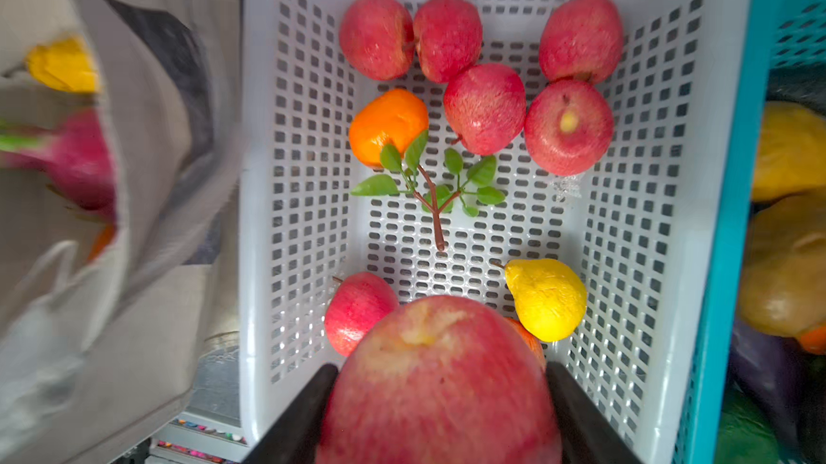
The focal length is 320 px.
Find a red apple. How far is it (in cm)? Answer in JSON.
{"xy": [436, 420], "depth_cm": 6.4}
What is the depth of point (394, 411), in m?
0.066
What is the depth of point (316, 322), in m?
0.262
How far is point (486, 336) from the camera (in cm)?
7.8
